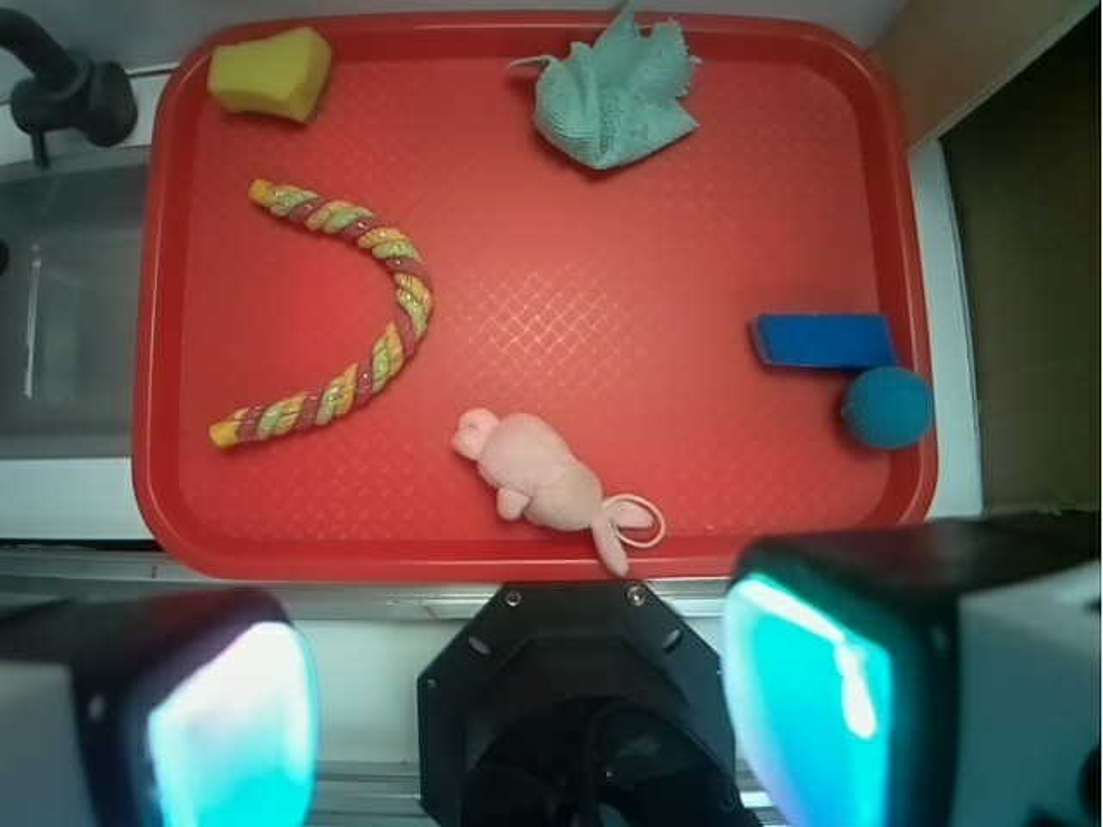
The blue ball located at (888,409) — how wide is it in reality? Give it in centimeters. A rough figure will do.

4 centimeters

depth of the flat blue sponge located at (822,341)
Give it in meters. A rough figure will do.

Around 0.29 meters.

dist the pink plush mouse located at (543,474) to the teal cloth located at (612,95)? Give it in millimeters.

~202 millimeters

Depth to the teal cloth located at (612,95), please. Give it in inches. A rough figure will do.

It's 12 inches away.

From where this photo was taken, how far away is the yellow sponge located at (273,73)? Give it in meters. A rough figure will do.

It's 0.29 meters away.

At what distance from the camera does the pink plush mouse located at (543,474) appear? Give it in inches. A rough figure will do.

I'd estimate 11 inches.

